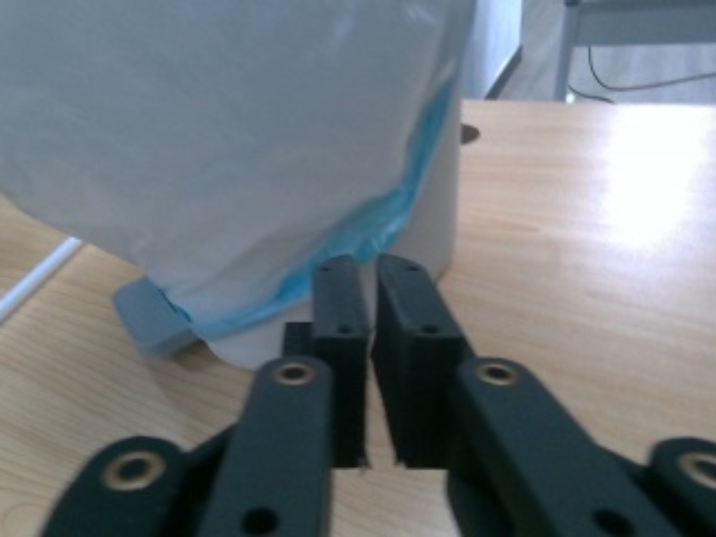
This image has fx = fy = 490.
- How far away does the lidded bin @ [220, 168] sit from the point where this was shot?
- About 16.7 cm
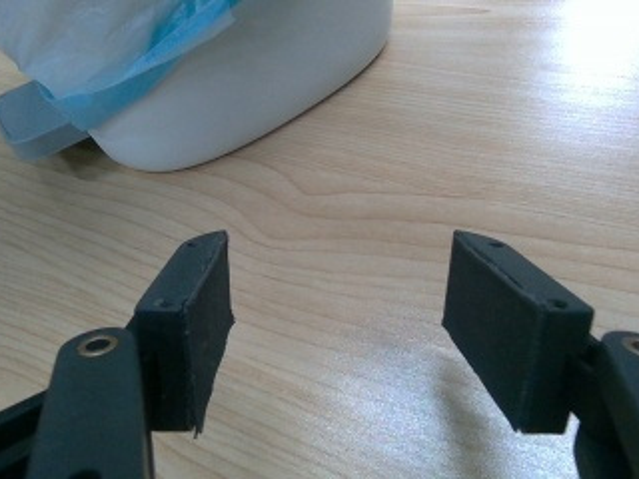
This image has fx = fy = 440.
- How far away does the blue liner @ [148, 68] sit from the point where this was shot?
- About 15.0 cm
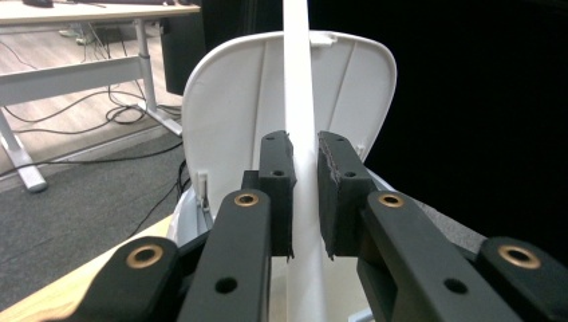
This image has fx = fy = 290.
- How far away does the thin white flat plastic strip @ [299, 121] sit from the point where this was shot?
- About 12.0 cm
